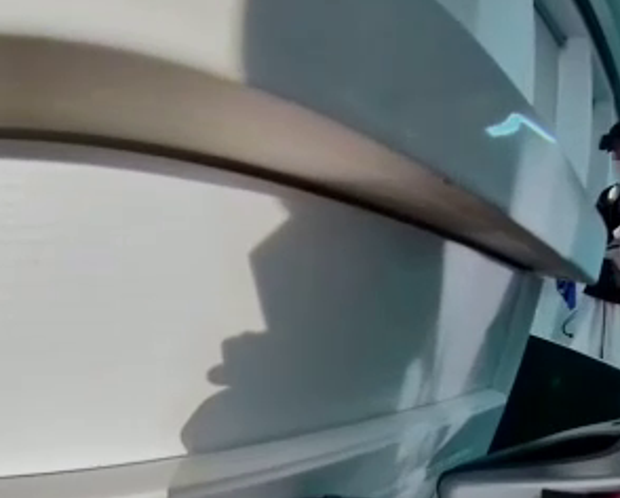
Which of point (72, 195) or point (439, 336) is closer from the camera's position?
point (72, 195)

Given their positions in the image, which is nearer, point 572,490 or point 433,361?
point 572,490

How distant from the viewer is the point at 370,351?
0.416 ft

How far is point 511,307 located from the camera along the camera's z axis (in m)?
0.193

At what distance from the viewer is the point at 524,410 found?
0.301m

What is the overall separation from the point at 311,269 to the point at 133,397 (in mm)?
76

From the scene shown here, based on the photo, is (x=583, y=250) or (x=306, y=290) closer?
(x=306, y=290)

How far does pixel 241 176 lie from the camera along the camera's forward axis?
0.109m

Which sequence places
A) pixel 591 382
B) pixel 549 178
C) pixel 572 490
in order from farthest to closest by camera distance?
pixel 591 382, pixel 549 178, pixel 572 490

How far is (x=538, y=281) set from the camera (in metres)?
0.209

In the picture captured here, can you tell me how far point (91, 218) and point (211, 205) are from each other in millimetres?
36

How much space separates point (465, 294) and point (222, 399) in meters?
0.129

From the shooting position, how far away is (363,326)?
0.413ft

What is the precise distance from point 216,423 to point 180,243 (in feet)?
0.205

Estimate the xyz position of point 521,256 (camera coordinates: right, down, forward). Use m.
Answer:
(0.114, -0.002, 0.157)

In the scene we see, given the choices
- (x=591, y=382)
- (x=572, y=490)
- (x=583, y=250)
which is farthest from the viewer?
(x=591, y=382)

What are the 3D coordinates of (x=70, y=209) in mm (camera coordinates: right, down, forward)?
(-66, -15, 81)

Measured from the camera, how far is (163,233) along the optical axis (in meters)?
0.096

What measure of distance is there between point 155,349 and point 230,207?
0.052m

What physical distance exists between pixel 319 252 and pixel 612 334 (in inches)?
69.84

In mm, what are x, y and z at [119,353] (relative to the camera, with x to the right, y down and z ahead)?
(-60, 29, 88)

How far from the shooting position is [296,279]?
11.5cm

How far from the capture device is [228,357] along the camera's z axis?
0.102 meters
